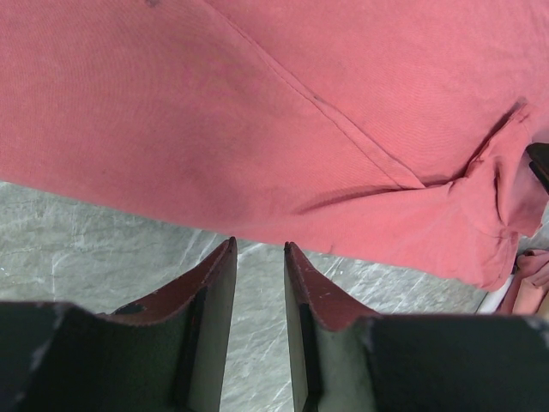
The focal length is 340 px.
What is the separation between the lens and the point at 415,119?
27.1 centimetres

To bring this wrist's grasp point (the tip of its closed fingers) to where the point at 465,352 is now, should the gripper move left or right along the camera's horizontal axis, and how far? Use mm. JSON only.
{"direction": "right", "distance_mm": 24}

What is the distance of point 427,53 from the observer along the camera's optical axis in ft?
0.804

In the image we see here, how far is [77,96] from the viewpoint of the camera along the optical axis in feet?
0.507

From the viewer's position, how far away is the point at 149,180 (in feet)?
0.621

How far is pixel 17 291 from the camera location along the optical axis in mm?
182

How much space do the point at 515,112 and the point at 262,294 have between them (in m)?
0.305

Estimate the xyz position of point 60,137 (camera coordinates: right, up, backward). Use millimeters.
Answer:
(-101, 34, -158)

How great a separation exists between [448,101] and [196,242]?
0.772 feet

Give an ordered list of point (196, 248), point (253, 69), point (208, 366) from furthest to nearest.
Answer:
1. point (196, 248)
2. point (253, 69)
3. point (208, 366)

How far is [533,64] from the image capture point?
0.316 metres

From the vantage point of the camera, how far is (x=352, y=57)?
0.216 metres

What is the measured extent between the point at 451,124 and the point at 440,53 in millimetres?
70

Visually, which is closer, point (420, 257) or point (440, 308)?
point (420, 257)

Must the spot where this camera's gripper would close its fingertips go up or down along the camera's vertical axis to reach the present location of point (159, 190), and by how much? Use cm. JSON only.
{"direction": "up", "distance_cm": 2.8}

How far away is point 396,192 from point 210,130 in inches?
6.81

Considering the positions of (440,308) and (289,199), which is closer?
(289,199)

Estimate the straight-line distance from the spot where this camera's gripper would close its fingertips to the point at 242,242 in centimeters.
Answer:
9.7

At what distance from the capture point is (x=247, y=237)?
0.243 m

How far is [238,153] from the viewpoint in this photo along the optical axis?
20.8 cm

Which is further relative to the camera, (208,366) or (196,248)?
(196,248)

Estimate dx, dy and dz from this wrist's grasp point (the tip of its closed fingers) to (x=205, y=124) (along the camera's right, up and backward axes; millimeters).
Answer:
(-33, 65, -41)

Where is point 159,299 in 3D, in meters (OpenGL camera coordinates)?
(-0.028, -0.022, -0.082)

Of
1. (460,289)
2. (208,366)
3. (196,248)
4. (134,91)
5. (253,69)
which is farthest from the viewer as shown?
(460,289)

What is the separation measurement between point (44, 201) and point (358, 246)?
0.242m

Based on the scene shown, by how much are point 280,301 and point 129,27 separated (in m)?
0.231

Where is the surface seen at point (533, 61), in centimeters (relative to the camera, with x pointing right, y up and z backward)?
(24.4, 13.8, -31.2)
